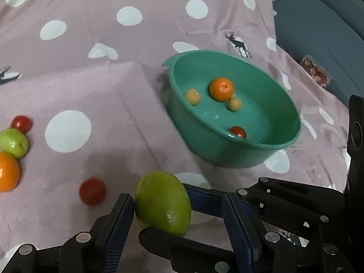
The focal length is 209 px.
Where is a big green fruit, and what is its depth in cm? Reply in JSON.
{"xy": [163, 203], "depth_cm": 11.2}
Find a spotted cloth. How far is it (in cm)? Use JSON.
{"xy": [100, 55], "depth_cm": 33.2}
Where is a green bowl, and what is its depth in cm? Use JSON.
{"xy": [235, 157], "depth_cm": 24.3}
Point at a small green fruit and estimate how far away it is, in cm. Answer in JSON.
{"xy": [12, 143], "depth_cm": 19.1}
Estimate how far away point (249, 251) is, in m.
0.071
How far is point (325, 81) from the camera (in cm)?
55.6
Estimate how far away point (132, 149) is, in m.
0.254
